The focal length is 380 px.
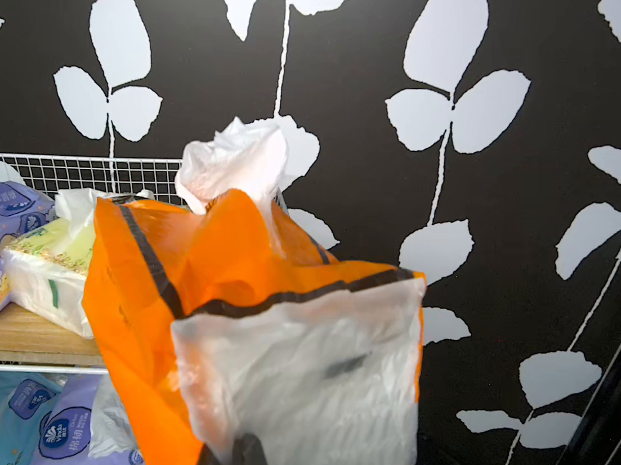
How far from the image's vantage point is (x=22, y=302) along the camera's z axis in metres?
0.232

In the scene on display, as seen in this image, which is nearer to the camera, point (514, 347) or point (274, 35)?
point (274, 35)

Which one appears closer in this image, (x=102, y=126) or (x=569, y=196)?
(x=102, y=126)

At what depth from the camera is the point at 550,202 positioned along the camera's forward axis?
50.9 cm

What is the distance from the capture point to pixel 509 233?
1.715ft

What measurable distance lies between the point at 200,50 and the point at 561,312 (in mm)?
547

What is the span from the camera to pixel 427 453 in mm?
621

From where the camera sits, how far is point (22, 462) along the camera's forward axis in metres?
0.256

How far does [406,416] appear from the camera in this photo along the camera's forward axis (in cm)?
11.6

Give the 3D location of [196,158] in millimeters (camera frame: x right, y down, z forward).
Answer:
(-49, -30, 155)

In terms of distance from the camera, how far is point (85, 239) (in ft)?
0.759

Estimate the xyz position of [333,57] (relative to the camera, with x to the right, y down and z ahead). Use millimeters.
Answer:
(20, -178, 429)

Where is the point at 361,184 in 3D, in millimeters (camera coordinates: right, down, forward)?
(56, -55, 487)

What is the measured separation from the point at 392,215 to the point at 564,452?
45.6cm

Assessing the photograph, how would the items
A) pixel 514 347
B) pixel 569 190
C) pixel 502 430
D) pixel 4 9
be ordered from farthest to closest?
pixel 502 430 > pixel 514 347 > pixel 569 190 > pixel 4 9

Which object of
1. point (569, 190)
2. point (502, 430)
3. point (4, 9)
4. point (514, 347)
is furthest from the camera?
point (502, 430)

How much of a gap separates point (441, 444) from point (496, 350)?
186mm

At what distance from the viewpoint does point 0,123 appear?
0.427 m

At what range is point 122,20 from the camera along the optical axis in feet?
1.294

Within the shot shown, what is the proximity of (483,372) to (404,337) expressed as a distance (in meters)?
0.563

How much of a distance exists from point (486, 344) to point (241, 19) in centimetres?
50.9

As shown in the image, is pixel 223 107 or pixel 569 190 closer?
pixel 223 107

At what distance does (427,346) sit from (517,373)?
0.128 metres
